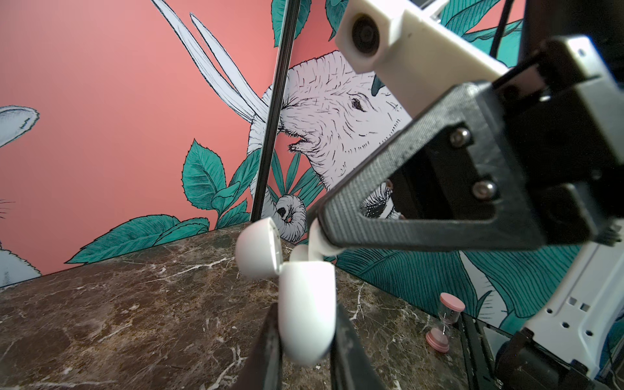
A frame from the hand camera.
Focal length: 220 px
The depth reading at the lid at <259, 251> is 0.077m.
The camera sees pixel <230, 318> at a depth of 0.410m.
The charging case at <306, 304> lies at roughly 0.070m from the camera.
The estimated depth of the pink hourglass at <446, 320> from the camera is 0.452m.
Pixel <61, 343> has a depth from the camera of 0.305m.
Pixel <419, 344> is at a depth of 0.455m.
